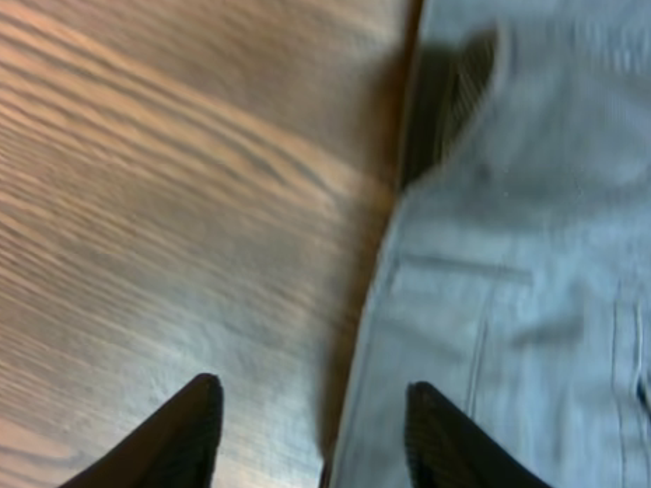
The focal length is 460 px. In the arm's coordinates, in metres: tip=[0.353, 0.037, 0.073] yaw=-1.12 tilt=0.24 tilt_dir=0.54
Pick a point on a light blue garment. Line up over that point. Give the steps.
Light blue garment: at (564, 295)
Where the gripper would land: (319, 278)
Error right in the image ≈ 0.098 m
Error up in the image ≈ -0.006 m
Image right, in the arm's axes = (cos(yaw), sin(yaw)) = (cos(-1.12), sin(-1.12)) = (0.436, -0.900)
Image up, in the arm's axes = (-sin(yaw), cos(yaw)) = (0.900, 0.436)
Move = error right · image right + error up · image up = 0.098 · (0.436, -0.900) + (-0.006) · (0.900, 0.436) = (0.037, -0.091) m
Goal = tip + move = (0.353, 0.037) + (0.037, -0.091) = (0.390, -0.054) m
Length of the move = √(0.037² + (-0.091)²) = 0.098 m
Already lined up (within 0.02 m)? 0.098 ≥ 0.02, so no
